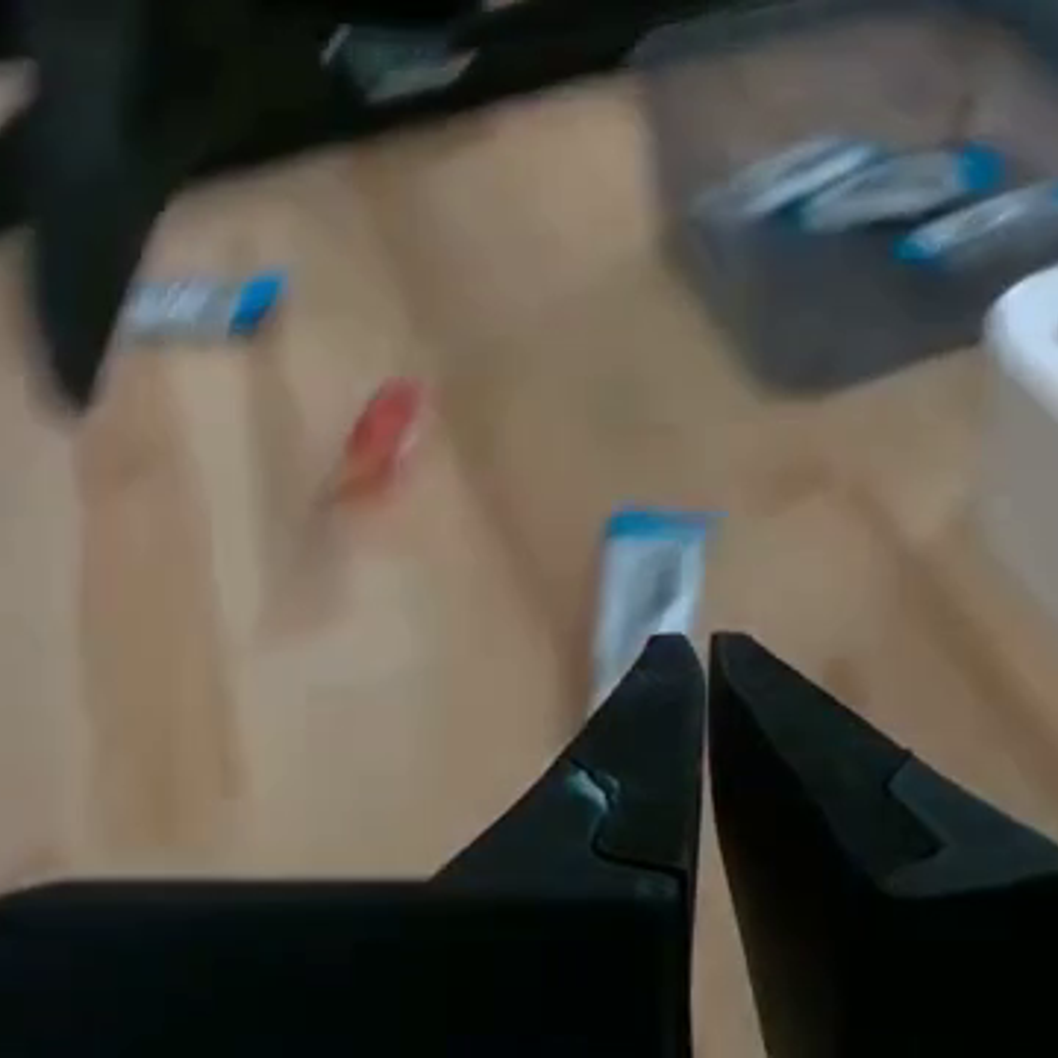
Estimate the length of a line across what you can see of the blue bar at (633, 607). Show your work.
True size ~ 3.0 cm
Edges: (597, 604), (696, 614)
Apparent size = sqrt((696 - 597)**2 + (614 - 604)**2) = 100 px
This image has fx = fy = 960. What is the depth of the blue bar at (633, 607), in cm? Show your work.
Distance from the camera = focal length * true size / apparent size = 960 * 3.0 / 100 = 28.8 cm
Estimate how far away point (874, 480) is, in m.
0.33
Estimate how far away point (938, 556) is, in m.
0.31
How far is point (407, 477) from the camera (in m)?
0.34
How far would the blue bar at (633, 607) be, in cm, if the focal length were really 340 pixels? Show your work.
Distance from the camera = focal length * true size / apparent size = 340 * 3.0 / 100 = 10.2 cm
